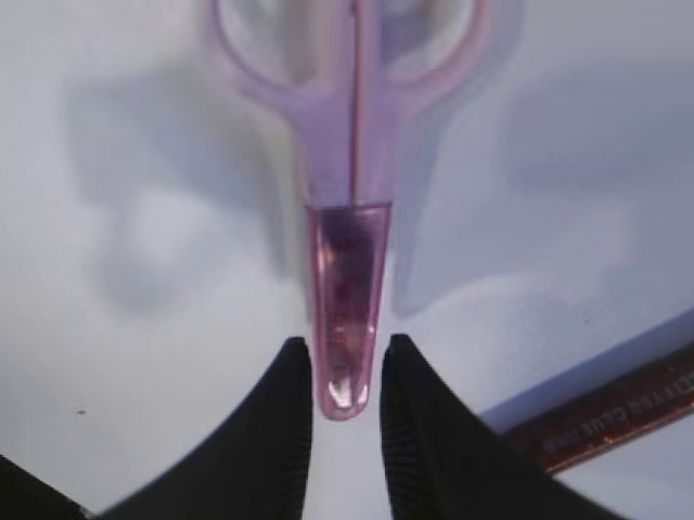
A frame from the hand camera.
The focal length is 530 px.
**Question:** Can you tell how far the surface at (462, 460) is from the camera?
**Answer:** approx. 7.2 centimetres

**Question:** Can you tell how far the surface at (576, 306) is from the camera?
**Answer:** approx. 14.0 centimetres

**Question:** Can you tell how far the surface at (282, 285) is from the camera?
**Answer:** approx. 13.6 centimetres

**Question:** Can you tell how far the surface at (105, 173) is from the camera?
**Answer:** approx. 12.1 centimetres

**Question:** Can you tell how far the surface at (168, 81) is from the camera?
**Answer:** approx. 11.2 centimetres

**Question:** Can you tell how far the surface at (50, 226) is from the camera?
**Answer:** approx. 12.7 centimetres

